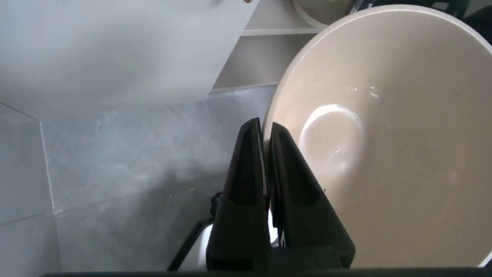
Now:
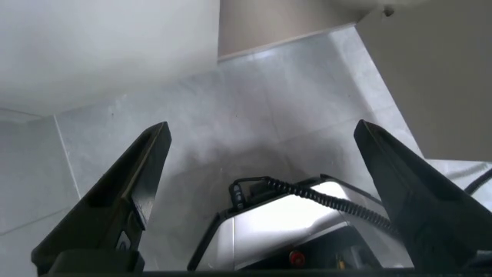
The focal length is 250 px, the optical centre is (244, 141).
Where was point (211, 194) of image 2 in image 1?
[185, 209]
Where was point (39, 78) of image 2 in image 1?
[71, 87]
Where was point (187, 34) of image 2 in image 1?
[199, 71]
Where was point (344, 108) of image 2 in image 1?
hidden
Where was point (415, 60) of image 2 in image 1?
hidden
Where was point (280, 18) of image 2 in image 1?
[261, 67]
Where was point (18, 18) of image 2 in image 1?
[100, 46]
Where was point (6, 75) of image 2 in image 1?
[50, 83]
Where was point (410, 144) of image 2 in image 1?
hidden
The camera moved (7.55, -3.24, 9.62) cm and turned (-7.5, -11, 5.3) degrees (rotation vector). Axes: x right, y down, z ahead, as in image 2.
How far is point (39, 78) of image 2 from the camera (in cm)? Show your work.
Same point in image 1: (71, 87)
Lens distortion: small
Corrected for the turn = (71, 87) rotated by (7.5, 11, -5.3) degrees = (125, 72)
Disparity in x = 125 − 39 = 86 px
Pixels from centre = 125 − 244 = -119 px
Depth = (focal length × move right − pixels from centre × move ahead) / disparity = (250 × 7.55 − (-119) × 9.62) / 86 = (1887.5 − (-1144.78)) / 86 = 3032.28 / 86 = 35.3 cm
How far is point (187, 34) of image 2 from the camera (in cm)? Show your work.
Same point in image 1: (199, 71)
Lens distortion: small
Corrected for the turn = (199, 71) rotated by (7.5, 11, -5.3) degrees = (239, 38)
Disparity in x = 239 − 187 = 52 px
Pixels from centre = 239 − 244 = -5 px
Depth = (focal length × move right − pixels from centre × move ahead) / disparity = (250 × 7.55 − (-5) × 9.62) / 52 = (1887.5 − (-48.1)) / 52 = 1935.6 / 52 = 37.2 cm
